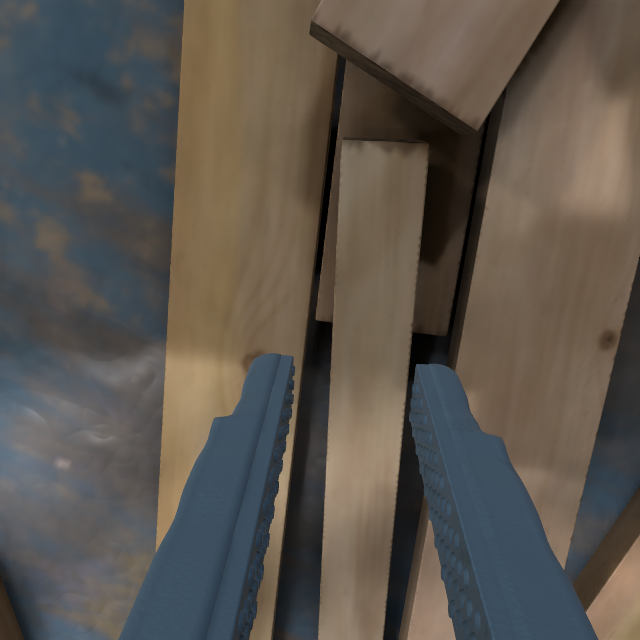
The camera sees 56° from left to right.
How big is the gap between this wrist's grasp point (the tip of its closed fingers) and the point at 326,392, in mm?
70

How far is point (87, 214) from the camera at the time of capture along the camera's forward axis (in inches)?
8.75

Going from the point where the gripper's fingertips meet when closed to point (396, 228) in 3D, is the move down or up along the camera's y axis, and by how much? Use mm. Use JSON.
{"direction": "up", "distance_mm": 47}

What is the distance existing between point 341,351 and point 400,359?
0.064 feet

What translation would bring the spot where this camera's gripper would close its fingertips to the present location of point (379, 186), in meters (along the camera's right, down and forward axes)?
(0.009, -0.059, 0.013)

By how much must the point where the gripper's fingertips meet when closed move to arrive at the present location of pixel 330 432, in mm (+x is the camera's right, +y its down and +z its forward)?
(-5, 21, 42)

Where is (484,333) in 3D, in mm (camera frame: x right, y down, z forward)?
(55, 4, 200)

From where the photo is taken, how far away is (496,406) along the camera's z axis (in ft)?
0.676

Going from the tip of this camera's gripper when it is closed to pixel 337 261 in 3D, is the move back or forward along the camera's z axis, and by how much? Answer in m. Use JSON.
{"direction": "forward", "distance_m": 0.022}

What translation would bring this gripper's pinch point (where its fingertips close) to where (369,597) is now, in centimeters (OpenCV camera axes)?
(1.0, 8.8, 6.5)

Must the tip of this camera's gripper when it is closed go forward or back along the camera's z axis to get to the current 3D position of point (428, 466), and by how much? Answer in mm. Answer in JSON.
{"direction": "back", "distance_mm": 33}

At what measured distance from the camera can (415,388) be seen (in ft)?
0.513

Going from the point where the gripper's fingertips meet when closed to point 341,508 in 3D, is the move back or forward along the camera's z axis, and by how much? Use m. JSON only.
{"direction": "forward", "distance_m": 0.052}

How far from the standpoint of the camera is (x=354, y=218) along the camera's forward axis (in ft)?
0.603

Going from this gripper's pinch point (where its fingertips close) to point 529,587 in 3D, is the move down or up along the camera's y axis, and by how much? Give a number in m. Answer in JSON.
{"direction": "down", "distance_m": 0.020}

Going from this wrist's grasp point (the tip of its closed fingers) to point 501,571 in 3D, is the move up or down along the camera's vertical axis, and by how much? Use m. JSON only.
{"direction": "down", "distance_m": 0.018}

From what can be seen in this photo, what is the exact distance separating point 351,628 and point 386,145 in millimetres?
183

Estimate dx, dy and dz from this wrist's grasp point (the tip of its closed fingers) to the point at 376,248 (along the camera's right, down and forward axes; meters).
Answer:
(0.008, -0.041, 0.020)

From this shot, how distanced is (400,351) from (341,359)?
0.020 metres

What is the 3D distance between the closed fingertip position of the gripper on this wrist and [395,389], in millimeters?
39
